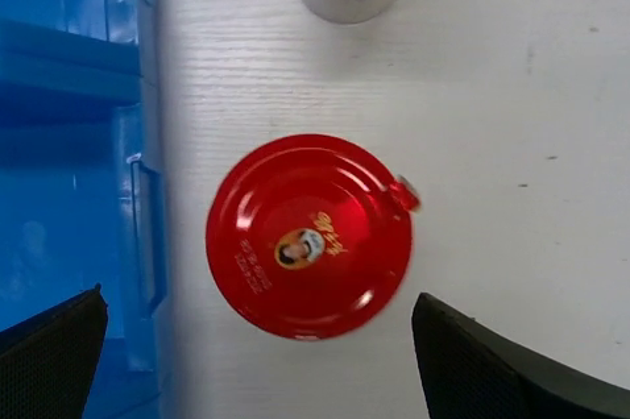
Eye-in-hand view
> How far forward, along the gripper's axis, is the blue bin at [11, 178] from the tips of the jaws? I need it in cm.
around 13 cm
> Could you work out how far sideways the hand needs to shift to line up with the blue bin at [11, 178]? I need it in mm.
left by 148 mm
